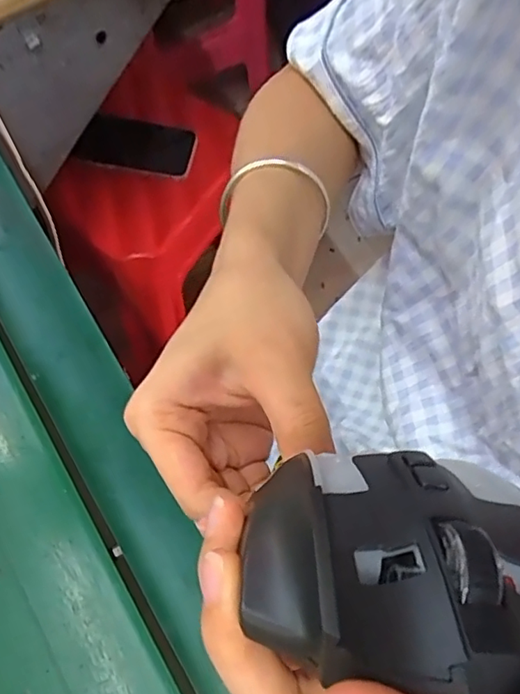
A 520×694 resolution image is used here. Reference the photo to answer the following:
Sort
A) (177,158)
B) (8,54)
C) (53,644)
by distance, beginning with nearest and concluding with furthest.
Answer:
(53,644), (8,54), (177,158)

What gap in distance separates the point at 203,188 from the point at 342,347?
0.409 m

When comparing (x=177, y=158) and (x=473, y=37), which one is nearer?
(x=473, y=37)

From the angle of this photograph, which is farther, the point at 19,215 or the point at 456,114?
the point at 19,215

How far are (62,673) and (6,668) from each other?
3.0 cm

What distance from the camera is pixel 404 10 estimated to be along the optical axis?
309 mm

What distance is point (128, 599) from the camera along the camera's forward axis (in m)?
0.271

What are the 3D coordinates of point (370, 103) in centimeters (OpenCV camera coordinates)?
(5.5, -11.6, 35.1)

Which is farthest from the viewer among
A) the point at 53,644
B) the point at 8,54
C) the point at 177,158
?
the point at 177,158

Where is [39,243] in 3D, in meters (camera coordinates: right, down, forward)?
(-0.147, -0.059, 0.384)

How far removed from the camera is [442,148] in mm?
306

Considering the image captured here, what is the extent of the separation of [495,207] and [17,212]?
29.1 cm

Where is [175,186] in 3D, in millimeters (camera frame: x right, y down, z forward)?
(-119, -188, 817)

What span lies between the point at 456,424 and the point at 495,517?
238 mm

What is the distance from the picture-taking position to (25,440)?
1.031 feet

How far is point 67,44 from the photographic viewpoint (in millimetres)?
550

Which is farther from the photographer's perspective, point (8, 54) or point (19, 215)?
point (8, 54)

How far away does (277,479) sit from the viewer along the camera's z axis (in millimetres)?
151

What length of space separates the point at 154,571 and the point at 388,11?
0.293 meters

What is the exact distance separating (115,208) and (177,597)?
0.638 meters

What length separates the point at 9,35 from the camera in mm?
511

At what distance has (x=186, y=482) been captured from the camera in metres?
0.190

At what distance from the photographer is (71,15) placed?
1.750 feet
